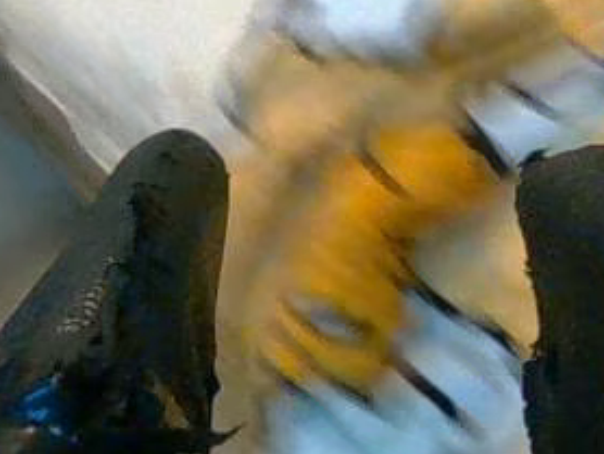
Q: how far between the spot at pixel (5, 337) and the spot at pixel (290, 359)
[mm]
A: 288 mm
Q: Please verify whether the lens is less than 300 mm from the spot at pixel (379, 48). True or false?
A: false
Q: Looking at this photo, what's the depth of the spot at pixel (342, 346)? [mm]
A: 347 mm
